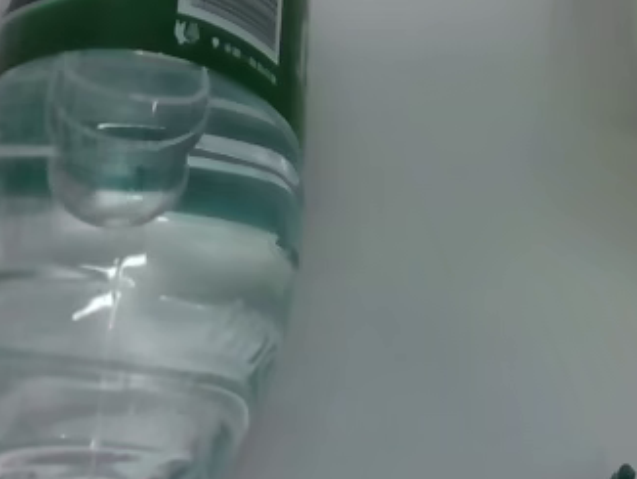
The camera sees pixel (163,417) at a depth of 184 millimeters.
Along the camera's viewing axis, pixel (0,407) is 185 millimeters out.
The camera sees pixel (51,433) at a depth of 180 millimeters.
The camera sees pixel (626,155) at a depth of 275 millimeters.
The estimated depth of pixel (430,390) from the camera is 237 millimeters.
distance from pixel (0,407) to pixel (51,433) is roughly 10 millimeters
As far as I can tell, pixel (153,126) is 198 millimeters from the camera.
Measured point to point, pixel (391,18) and pixel (430,390) are 101 millimeters apart.
